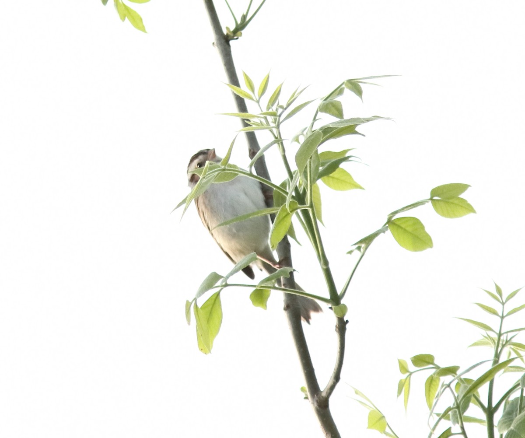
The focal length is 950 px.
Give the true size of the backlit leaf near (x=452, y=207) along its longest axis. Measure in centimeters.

2.7 centimeters

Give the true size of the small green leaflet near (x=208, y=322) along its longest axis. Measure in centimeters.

3.9 centimeters

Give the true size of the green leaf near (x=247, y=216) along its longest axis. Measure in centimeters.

4.2 centimeters

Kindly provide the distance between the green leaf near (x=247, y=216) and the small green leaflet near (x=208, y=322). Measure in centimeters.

8.0 centimeters

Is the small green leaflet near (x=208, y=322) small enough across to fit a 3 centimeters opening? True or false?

true

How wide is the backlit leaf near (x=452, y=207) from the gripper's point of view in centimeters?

1.3 centimeters

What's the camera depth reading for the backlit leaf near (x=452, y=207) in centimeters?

60.0 centimeters

